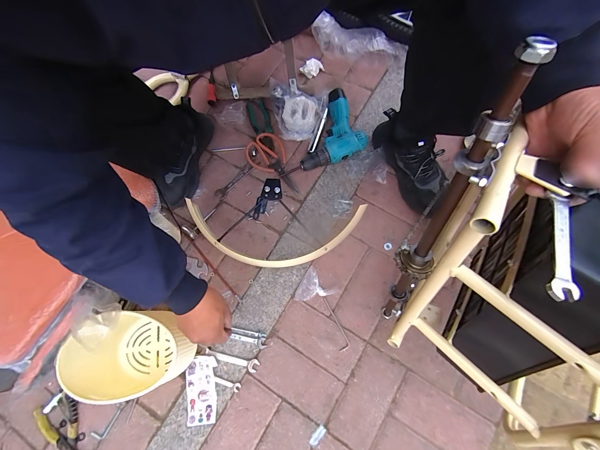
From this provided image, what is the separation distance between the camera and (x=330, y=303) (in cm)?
64.8

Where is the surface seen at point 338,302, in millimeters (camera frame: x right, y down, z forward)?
(91, 184, 648)

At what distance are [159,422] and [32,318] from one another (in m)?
0.346

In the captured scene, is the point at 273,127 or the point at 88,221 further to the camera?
the point at 273,127

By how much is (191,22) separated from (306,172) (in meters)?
0.512

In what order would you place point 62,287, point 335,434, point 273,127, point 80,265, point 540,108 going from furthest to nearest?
point 273,127 → point 335,434 → point 62,287 → point 80,265 → point 540,108

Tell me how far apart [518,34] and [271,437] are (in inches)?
30.13

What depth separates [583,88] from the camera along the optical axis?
0.259m

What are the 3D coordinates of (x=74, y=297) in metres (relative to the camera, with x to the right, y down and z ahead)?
(-0.420, 0.135, 0.507)

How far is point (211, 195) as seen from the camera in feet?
2.446

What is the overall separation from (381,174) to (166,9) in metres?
0.551

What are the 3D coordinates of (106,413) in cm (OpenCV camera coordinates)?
(-44.5, 43.4, 62.9)

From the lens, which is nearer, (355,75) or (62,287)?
(62,287)

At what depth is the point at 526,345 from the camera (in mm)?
360

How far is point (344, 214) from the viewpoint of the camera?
2.287 feet

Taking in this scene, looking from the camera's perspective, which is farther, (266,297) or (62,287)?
(266,297)

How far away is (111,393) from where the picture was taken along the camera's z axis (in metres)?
0.570

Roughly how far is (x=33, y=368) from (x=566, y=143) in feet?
2.769

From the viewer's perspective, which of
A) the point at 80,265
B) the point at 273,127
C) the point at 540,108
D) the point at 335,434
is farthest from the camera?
the point at 273,127

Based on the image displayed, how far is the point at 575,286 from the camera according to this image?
0.209 metres

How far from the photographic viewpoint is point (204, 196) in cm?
74.3

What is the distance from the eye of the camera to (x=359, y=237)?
68.4 centimetres

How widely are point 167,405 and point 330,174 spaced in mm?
679
